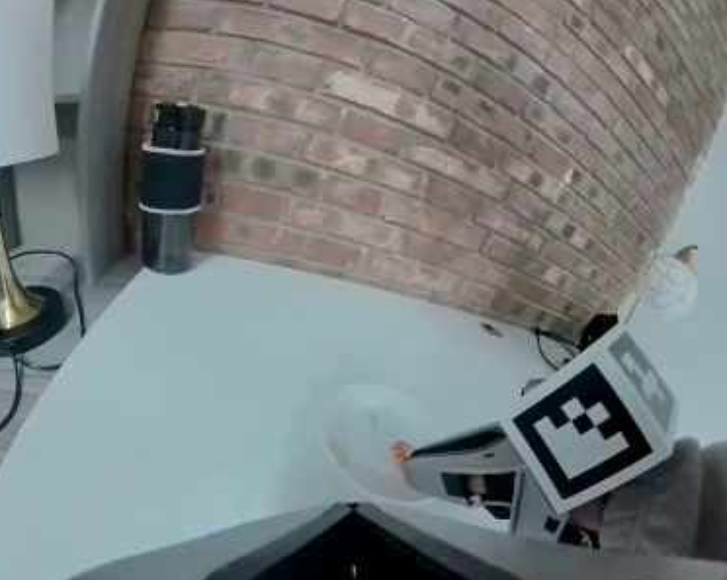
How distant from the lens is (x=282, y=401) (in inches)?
11.00

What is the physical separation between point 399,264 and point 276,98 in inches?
14.80

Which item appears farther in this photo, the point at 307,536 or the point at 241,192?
the point at 241,192

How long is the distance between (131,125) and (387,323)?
552 mm

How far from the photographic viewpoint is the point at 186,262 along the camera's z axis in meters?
0.44

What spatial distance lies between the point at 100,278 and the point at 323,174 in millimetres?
406

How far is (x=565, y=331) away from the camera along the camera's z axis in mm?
832

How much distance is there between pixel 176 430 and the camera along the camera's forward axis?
206 mm

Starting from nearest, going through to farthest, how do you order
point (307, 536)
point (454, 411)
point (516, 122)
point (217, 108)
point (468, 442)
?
point (307, 536) → point (468, 442) → point (454, 411) → point (217, 108) → point (516, 122)

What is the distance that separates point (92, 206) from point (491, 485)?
55.9cm

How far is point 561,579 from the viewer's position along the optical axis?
0.124 ft

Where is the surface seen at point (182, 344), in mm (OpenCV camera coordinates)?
(-207, 55, 301)

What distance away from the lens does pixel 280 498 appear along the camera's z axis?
186 mm

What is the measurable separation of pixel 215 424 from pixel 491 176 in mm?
621

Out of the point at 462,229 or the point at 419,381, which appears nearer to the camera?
the point at 419,381

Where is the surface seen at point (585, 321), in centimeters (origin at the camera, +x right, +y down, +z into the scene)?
(71.0, 6.7, 83.2)

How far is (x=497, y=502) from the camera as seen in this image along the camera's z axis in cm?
14.9

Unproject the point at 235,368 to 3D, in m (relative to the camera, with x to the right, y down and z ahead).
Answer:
(-0.141, 0.081, 0.298)

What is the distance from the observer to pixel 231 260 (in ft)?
1.74

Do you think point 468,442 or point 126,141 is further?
point 126,141

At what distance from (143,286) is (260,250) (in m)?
0.23

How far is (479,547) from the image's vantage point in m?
0.06

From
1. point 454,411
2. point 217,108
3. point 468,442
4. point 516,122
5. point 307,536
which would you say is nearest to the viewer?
point 307,536
